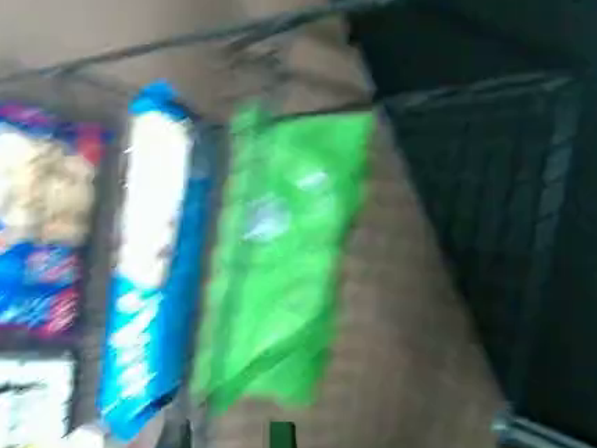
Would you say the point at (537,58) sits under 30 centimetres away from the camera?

no

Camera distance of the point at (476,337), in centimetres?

87.8 centimetres

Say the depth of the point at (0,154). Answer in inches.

17.4 inches

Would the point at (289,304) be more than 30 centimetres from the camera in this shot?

no

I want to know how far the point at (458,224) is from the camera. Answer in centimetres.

76.1 centimetres

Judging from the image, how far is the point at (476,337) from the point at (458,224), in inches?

9.0 inches

